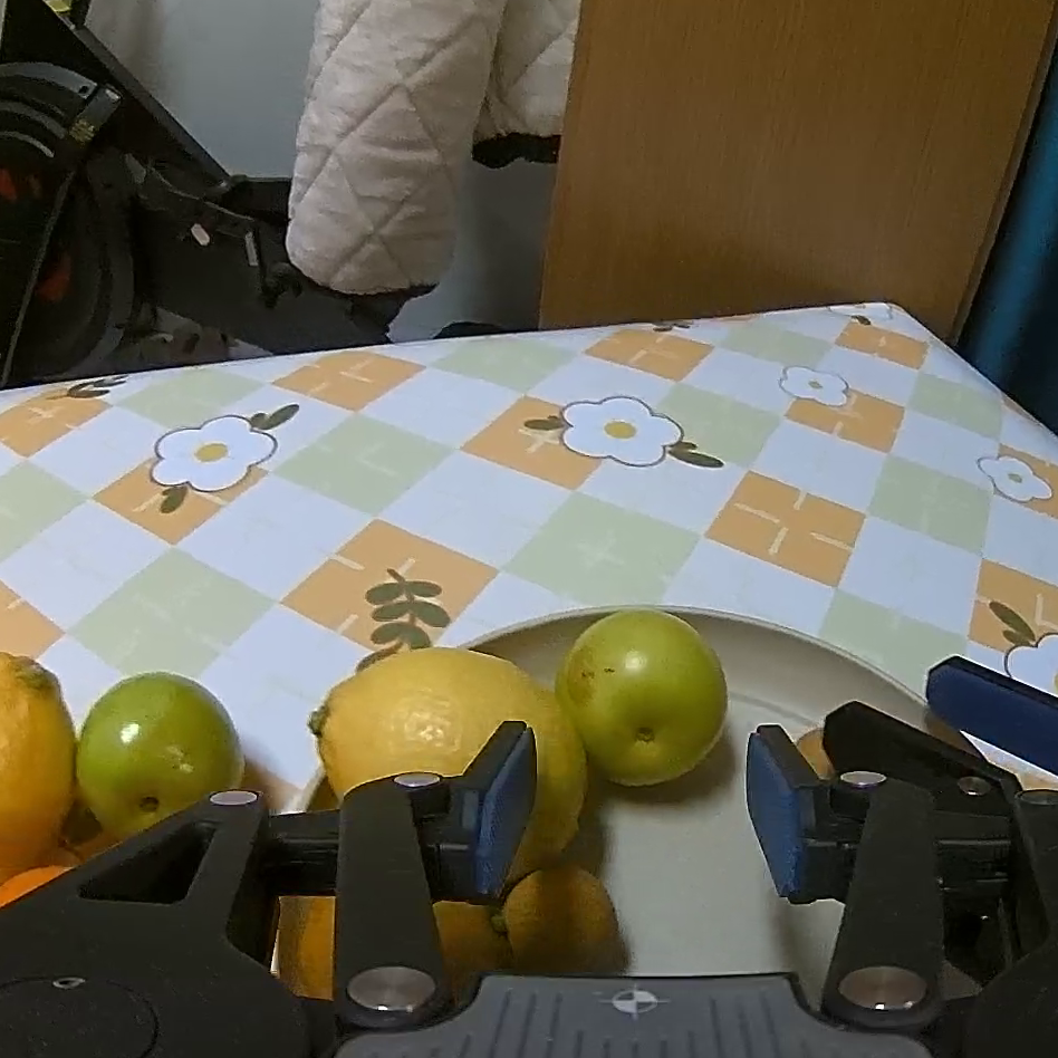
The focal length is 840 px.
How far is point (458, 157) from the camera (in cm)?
67.1
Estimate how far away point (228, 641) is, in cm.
25.1
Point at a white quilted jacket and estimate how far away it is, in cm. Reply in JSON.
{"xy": [423, 38], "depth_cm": 57.4}
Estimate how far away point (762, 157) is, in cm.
51.9
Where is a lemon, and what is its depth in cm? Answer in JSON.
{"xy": [434, 730], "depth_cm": 17.5}
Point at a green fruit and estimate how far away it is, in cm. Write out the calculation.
Pixel: (646, 713)
Endpoints: (605, 615), (685, 773)
Span in the image = √((685 − 605)² + (773 − 615)²) = 177 px
True span ≈ 4.7 cm
Depth = focal length × true span ÷ span in the image = 840 × 4.7 ÷ 177 = 22.3 cm
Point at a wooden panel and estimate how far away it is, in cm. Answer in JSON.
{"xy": [814, 49], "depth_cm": 46.4}
